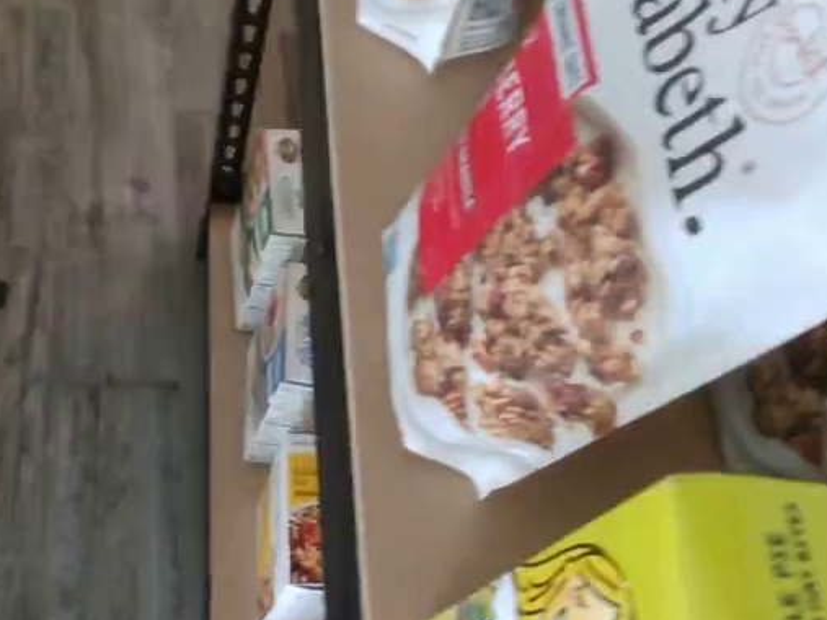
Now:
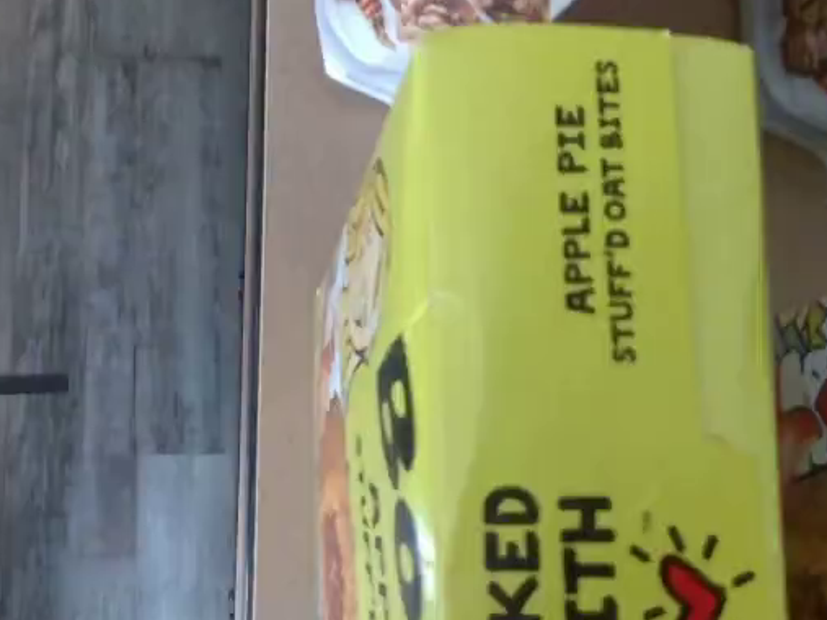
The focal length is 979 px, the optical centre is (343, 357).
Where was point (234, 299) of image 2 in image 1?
[195, 612]
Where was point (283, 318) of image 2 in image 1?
out of view
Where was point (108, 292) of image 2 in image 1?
[69, 614]
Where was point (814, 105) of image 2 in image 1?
[783, 457]
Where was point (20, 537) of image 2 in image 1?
out of view
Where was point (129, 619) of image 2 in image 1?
out of view
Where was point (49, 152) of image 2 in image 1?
[14, 477]
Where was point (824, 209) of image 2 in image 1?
hidden
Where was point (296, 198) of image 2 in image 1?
[389, 549]
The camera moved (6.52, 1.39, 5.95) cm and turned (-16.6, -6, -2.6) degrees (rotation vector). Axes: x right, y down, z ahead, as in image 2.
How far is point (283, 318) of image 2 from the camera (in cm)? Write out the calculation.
In image 1: out of view, so can't triangulate
Depth by eye ≈ 27.7 cm
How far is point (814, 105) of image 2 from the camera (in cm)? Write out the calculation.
In image 1: (783, 457)
Lens distortion: small
Without the rotation = (783, 457) rotated by (16.6, 6, 2.6) degrees = (920, 192)
Disparity in x = 920 - 814 = 106 px
Pixels from centre = 920 - 343 = 577 px
Depth = (focal length × move right - pixels from centre × move ahead) / disparity = (979 × 6.52 - 577 × 5.95) / 106 = (6383.08 - 3433.15) / 106 = 2949.93 / 106 = 27.8 cm
